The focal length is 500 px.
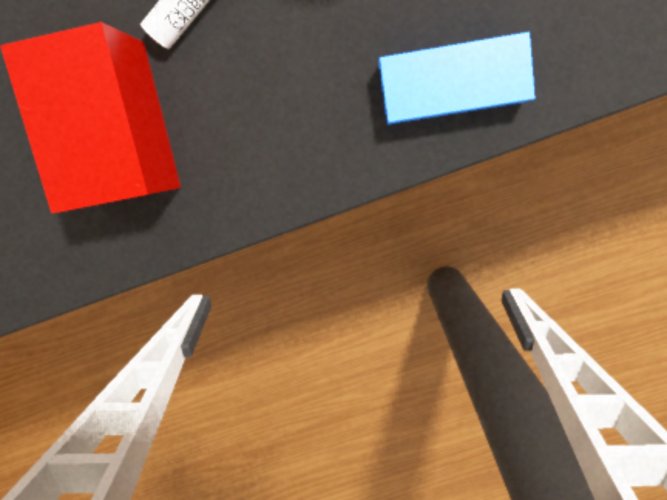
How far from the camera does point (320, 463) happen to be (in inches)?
50.60

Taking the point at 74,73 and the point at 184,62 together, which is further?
the point at 184,62

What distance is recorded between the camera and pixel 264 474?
130.3 centimetres

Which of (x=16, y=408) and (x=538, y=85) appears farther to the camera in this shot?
(x=16, y=408)

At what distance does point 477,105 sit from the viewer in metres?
0.302

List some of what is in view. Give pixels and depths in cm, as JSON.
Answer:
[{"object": "block", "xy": [457, 77], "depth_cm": 30.0}]

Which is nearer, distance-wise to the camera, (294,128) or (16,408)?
(294,128)

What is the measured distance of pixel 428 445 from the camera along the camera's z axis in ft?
4.112

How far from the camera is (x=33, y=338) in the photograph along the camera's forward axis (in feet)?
4.181

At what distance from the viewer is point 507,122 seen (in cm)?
32.7

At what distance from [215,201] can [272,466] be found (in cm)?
111.7

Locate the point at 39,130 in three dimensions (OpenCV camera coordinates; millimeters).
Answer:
(-171, -70, 297)

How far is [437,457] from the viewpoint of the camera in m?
1.258

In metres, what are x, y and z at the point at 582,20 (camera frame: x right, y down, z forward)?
(0.156, -0.144, 0.312)

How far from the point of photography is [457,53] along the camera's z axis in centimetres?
29.7

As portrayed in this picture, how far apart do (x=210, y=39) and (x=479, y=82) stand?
17.4 centimetres

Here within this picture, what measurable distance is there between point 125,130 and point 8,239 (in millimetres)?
150
